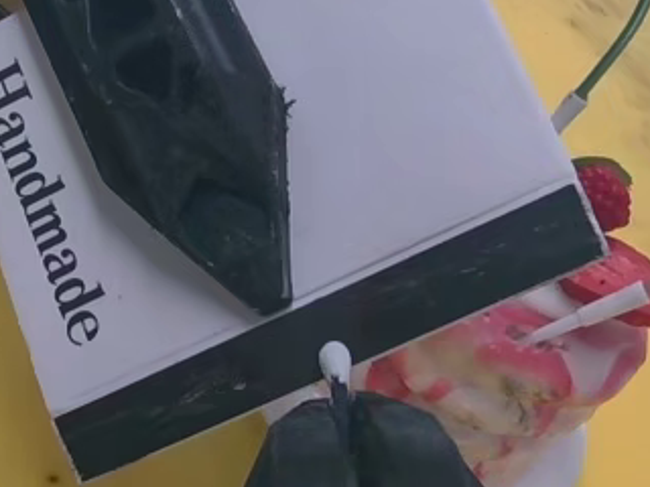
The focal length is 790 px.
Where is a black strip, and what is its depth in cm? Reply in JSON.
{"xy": [547, 238], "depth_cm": 10.0}
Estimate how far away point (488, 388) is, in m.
0.190
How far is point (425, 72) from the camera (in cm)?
10.5
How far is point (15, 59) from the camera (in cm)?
11.8
